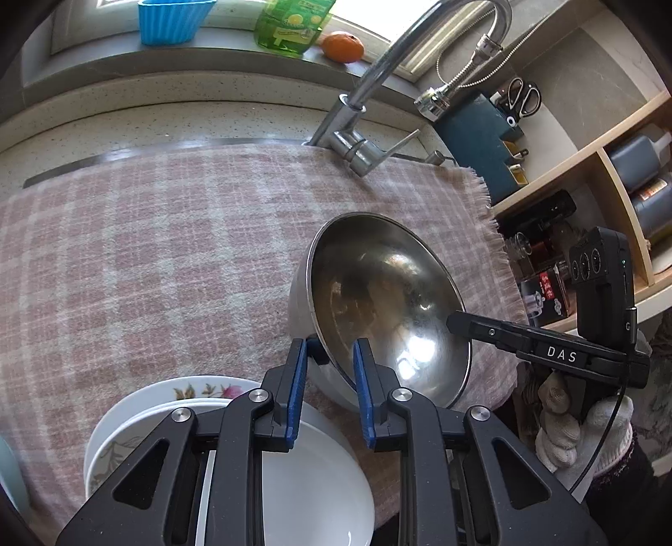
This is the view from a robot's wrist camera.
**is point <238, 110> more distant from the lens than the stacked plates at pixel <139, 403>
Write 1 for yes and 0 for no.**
1

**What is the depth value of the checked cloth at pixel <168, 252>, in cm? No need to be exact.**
Roughly 17 cm.

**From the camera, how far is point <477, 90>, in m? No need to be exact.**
Close to 0.40 m.

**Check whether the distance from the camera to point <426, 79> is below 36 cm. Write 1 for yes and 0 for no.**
0

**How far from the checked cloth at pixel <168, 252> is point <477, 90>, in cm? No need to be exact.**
I get 66 cm.

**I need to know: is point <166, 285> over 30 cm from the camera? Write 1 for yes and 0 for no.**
0

